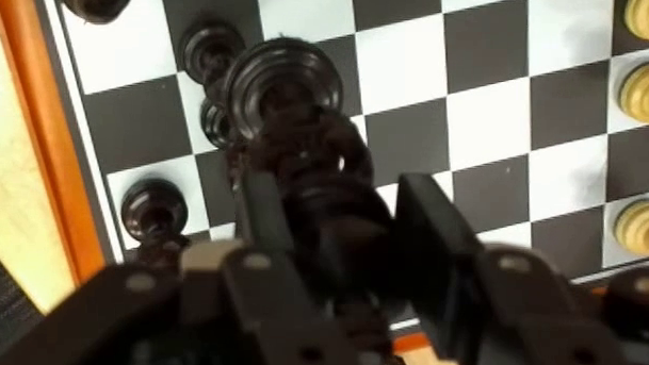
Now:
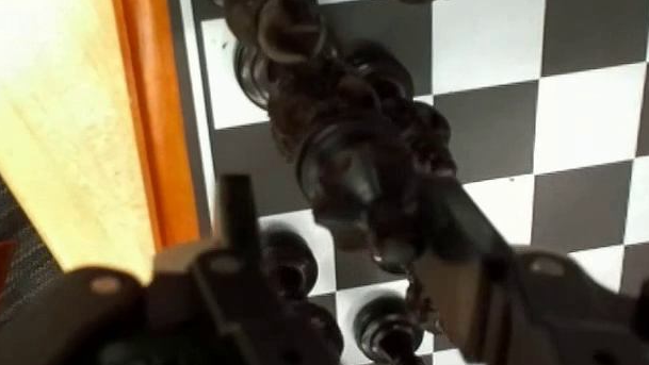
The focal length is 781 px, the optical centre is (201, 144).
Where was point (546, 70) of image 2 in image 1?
[359, 26]
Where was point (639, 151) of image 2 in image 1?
[450, 89]
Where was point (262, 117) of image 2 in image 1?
[128, 82]
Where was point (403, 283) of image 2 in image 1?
hidden
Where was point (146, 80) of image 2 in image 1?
[24, 57]
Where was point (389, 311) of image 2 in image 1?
hidden
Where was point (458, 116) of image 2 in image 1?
hidden
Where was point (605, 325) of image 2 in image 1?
on the gripper
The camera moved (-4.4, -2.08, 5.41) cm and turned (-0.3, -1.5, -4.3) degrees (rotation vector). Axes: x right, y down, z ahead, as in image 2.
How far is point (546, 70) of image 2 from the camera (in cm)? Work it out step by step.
Match in image 1: (359, 26)
Lens distortion: small
With the camera's turn undone = (359, 26) rotated by (0.3, 1.5, 4.3) degrees = (389, 34)
Parallax in x = 389 − 546 = -157 px
Pixels from centre = 389 − 201 = 188 px
Depth = (focal length × move right − pixels from centre × move ahead) ÷ parallax = (781 × (-4.4) − 188 × 5.41) ÷ (-157) = (-3436.4 − 1017.08) ÷ (-157) = -4453.48 ÷ (-157) = 28.4 cm
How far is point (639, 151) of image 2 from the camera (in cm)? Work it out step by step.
Match in image 1: (450, 89)
Lens distortion: small
With the camera's turn undone = (450, 89) rotated by (0.3, 1.5, 4.3) degrees = (476, 104)
Parallax in x = 476 − 639 = -163 px
Pixels from centre = 476 − 201 = 275 px
Depth = (focal length × move right − pixels from centre × move ahead) ÷ parallax = (781 × (-4.4) − 275 × 5.41) ÷ (-163) = (-3436.4 − 1487.75) ÷ (-163) = -4924.15 ÷ (-163) = 30.2 cm
